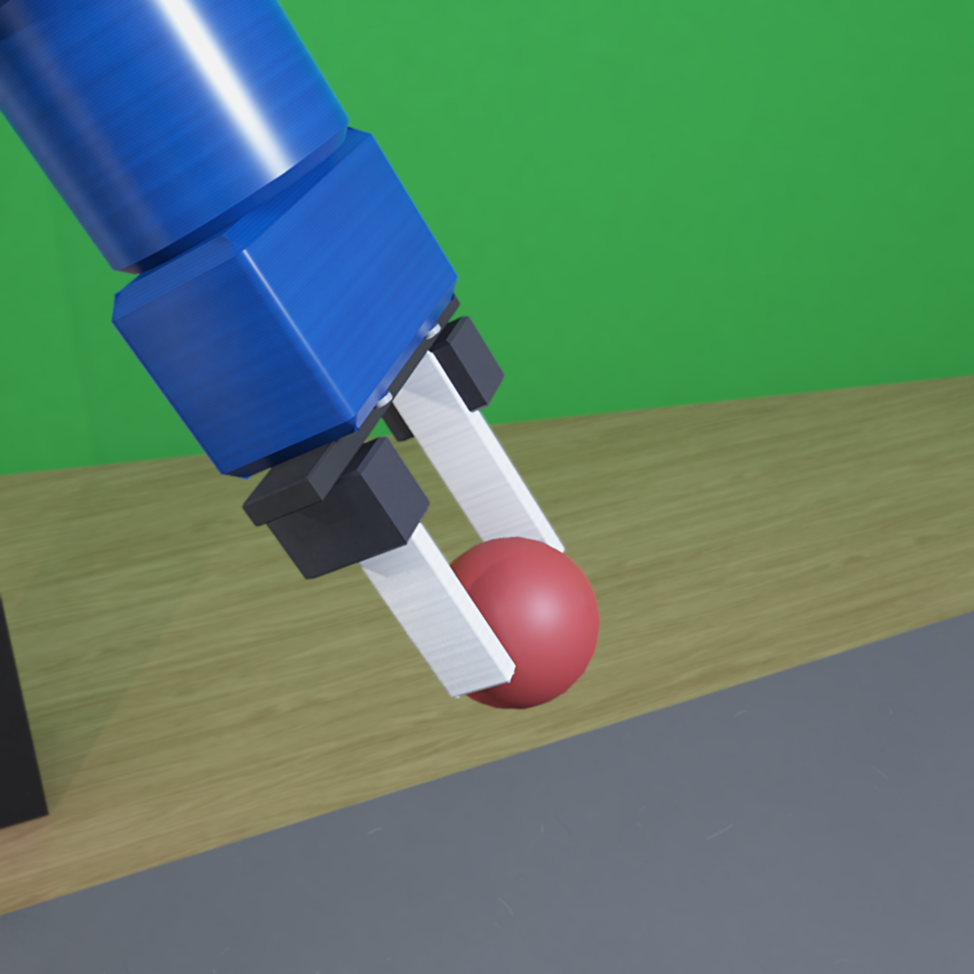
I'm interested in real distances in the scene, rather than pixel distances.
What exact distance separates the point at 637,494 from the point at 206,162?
248.7 centimetres

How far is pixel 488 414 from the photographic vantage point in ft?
9.801

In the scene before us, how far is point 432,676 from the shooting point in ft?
7.233

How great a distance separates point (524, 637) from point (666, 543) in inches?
89.18

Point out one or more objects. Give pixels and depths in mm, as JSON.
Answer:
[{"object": "ball", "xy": [531, 617], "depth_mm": 317}]

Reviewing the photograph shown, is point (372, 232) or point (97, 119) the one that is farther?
point (372, 232)

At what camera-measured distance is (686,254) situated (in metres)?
2.903

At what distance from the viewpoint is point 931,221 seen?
2989 mm

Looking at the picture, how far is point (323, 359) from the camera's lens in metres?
0.270

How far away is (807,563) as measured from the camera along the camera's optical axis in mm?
2492

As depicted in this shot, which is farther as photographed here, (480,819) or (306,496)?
(480,819)

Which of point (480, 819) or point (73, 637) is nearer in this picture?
point (480, 819)

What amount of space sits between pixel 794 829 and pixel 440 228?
2.213m

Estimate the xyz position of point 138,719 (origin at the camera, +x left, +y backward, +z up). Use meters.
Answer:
(0.543, -2.115, -0.362)

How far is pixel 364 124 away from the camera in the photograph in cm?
262.8

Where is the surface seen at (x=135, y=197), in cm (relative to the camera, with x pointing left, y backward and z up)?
(6.9, -26.7, 5.7)

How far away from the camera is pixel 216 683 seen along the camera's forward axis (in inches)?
86.38

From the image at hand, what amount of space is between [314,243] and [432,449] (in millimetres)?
78
